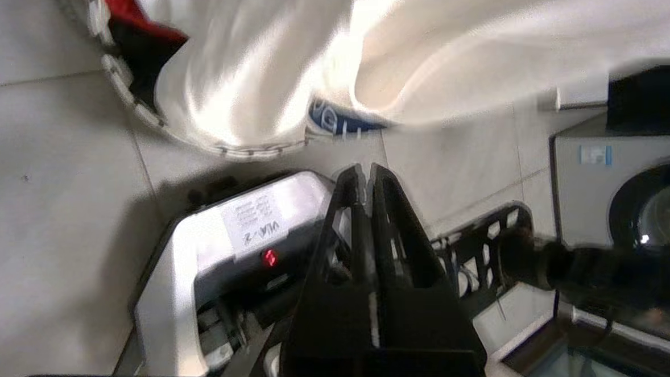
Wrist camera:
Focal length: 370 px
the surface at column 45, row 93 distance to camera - 63.4 cm
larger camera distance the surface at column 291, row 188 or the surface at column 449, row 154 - The surface at column 449, row 154
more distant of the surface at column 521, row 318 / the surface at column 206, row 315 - The surface at column 521, row 318
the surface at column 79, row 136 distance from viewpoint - 66.0 cm
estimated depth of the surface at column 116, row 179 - 69.0 cm
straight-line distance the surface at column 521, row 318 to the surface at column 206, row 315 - 130.9 cm
